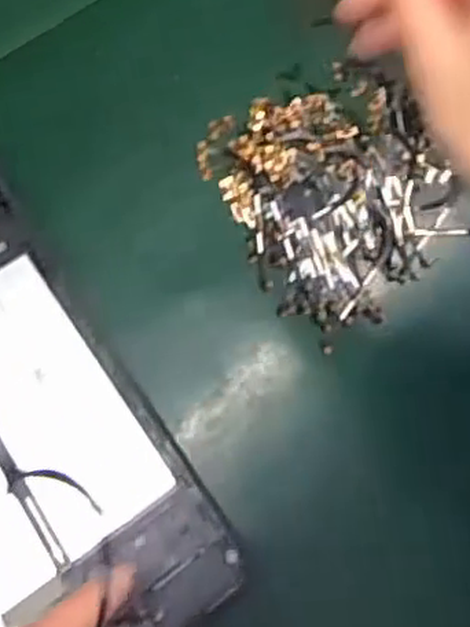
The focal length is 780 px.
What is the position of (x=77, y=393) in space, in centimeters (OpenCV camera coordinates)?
(-7.3, 3.6, 36.7)

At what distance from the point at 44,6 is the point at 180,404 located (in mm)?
254

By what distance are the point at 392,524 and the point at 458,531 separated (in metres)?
0.030

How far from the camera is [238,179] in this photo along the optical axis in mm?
419

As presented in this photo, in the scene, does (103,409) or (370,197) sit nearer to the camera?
(103,409)

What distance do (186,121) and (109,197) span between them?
64 millimetres

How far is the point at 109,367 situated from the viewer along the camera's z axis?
1.208 ft

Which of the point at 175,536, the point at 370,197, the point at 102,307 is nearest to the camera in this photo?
the point at 175,536

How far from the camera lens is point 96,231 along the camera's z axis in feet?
1.295

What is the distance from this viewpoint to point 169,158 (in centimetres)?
41.7

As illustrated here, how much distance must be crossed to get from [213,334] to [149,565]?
0.108 meters

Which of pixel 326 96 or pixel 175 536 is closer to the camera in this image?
pixel 175 536

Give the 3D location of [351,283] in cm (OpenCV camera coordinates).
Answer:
(5.8, -1.6, 40.7)

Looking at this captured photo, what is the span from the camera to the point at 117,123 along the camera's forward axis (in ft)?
1.365

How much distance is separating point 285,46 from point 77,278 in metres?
0.186

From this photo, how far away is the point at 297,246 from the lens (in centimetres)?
40.9

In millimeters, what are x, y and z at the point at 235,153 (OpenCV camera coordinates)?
(0, -88, 422)

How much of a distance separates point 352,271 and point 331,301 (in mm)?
20

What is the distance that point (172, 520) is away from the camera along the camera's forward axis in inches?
13.76

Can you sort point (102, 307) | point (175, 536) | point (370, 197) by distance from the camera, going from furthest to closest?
point (370, 197) > point (102, 307) > point (175, 536)

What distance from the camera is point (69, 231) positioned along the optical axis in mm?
391

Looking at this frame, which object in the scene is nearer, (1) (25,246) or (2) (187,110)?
(1) (25,246)

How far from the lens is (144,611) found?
0.339 meters
